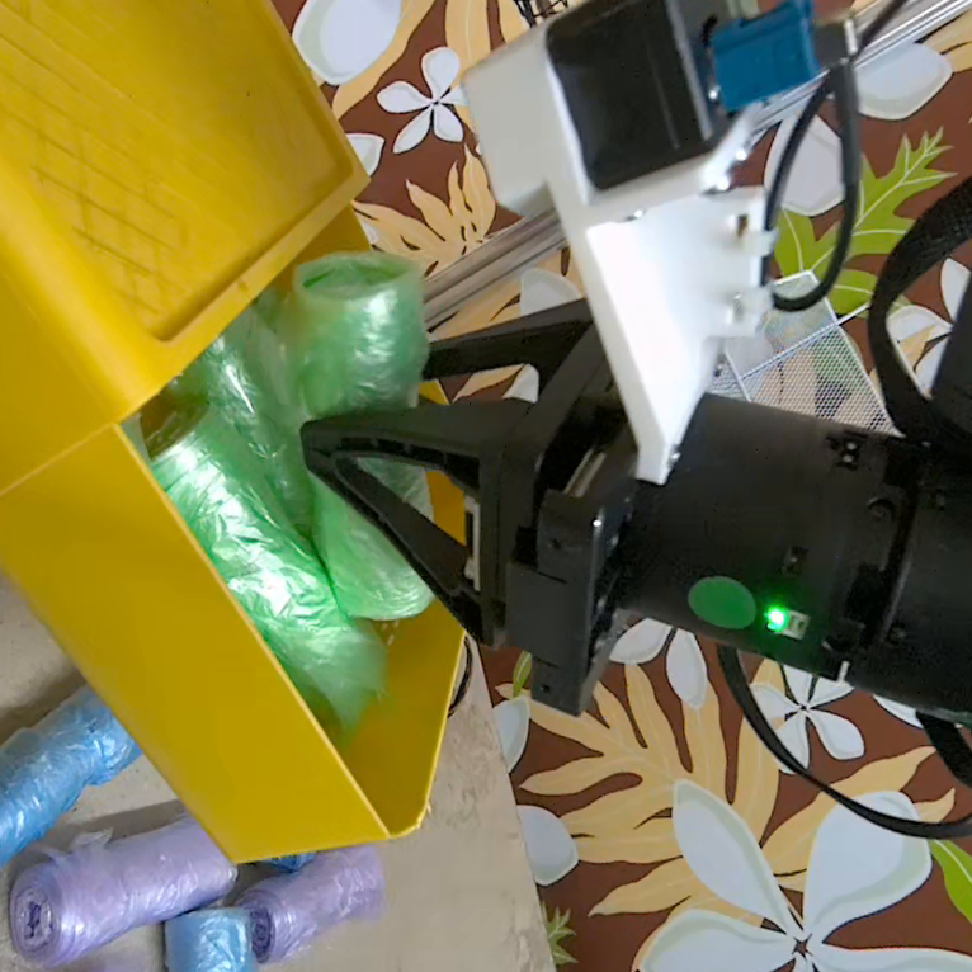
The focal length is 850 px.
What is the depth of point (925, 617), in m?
0.179
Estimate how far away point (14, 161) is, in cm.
16.4
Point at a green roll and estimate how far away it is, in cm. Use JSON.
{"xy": [203, 462], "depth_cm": 24.7}
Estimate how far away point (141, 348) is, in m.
0.178
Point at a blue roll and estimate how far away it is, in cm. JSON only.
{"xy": [8, 794], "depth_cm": 32.4}
